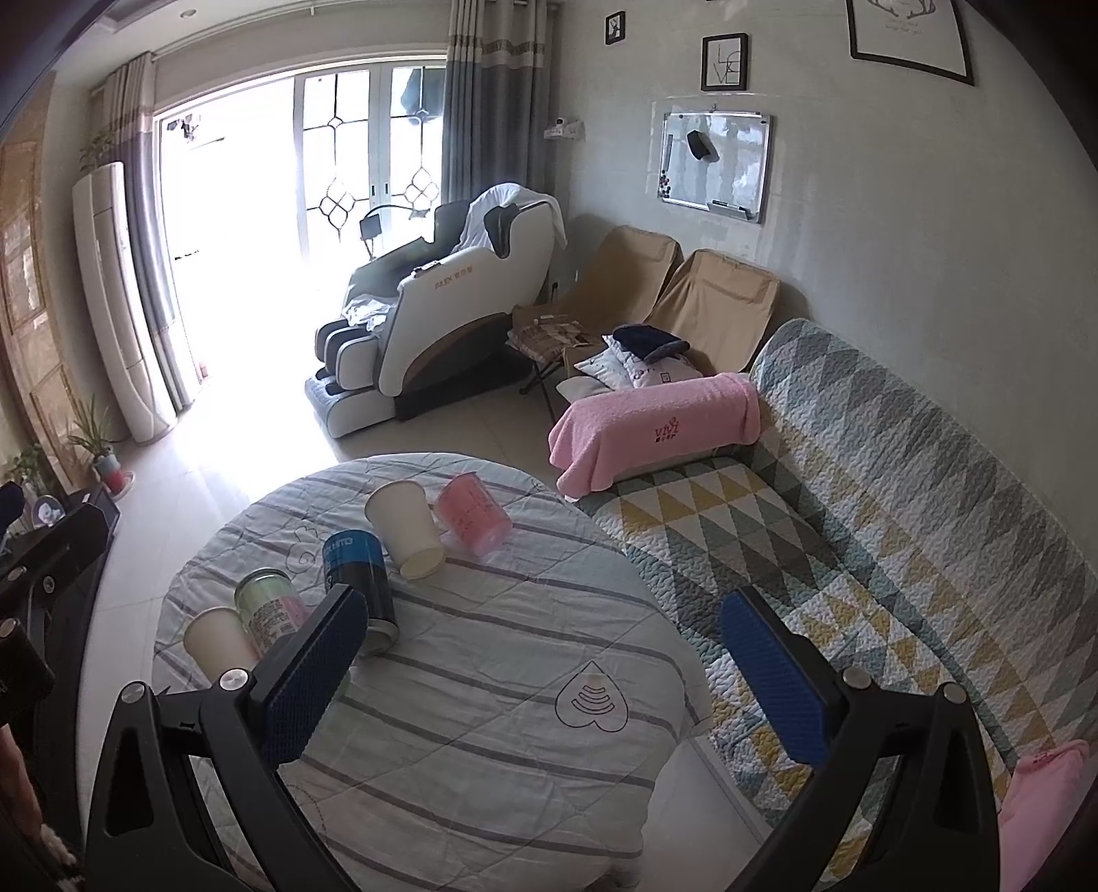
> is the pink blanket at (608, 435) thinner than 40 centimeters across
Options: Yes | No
Yes
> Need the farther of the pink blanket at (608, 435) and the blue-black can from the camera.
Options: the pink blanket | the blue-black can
the pink blanket
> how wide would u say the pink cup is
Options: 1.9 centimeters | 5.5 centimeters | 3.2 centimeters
5.5 centimeters
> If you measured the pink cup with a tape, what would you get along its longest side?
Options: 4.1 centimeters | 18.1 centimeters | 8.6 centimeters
8.6 centimeters
